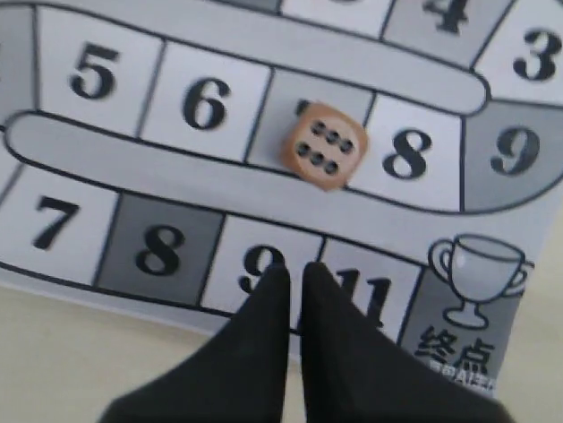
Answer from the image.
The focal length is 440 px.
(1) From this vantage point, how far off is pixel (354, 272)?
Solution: 20.6 centimeters
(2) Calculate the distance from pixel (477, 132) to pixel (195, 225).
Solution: 13.4 centimeters
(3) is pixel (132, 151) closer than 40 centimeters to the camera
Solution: Yep
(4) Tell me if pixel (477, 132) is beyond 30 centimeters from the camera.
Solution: Nope
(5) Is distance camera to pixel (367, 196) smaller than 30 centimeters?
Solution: Yep
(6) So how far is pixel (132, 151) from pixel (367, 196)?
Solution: 10.7 centimeters
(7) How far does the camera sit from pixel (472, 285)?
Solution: 20.9 centimeters
